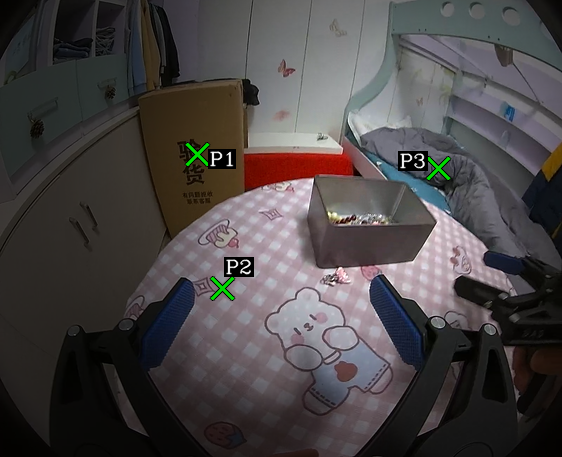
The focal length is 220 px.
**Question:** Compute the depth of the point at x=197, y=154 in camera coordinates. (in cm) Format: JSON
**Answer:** {"estimate_cm": 85.3}

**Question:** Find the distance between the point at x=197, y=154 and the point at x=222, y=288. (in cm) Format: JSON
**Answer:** {"estimate_cm": 78.8}

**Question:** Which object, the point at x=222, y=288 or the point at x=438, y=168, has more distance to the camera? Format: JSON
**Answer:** {"estimate": "point at x=438, y=168"}

